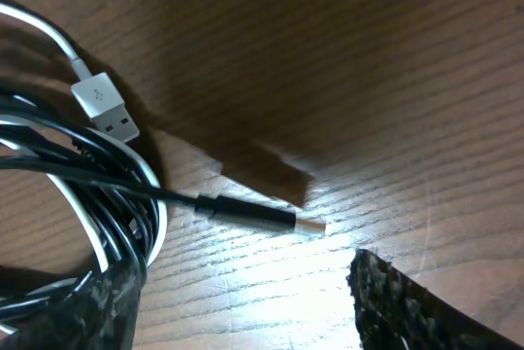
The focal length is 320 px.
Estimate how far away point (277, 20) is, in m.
0.11
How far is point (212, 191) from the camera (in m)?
0.13
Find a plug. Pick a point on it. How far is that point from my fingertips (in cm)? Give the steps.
Where the fingertips would meet: at (237, 289), depth: about 9.5 cm
Plug: at (95, 91), depth: about 11.4 cm
Ahead = object depth - fingertip depth = 11.4 - 9.5 = 1.9 cm
Right of the fingertips: about -5.1 cm
Down from the fingertips: about -6.4 cm
Straight-line distance = sqrt(ahead^2 + right^2 + down^2) = sqrt(1.9^2 + (-5.1)^2 + (-6.4)^2) = 8.4 cm
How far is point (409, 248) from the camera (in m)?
0.13
